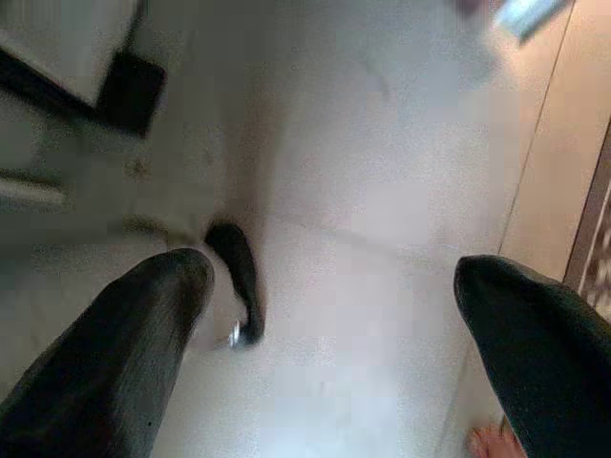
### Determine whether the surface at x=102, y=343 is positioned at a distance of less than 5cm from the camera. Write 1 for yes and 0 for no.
0

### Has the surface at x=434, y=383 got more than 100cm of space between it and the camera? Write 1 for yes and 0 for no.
0

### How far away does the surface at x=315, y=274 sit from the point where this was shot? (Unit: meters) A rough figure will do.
0.61m

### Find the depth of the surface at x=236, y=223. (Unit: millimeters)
602mm

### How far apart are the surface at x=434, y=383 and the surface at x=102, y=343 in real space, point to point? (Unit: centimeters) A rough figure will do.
64cm

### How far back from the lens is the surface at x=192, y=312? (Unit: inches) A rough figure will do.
4in

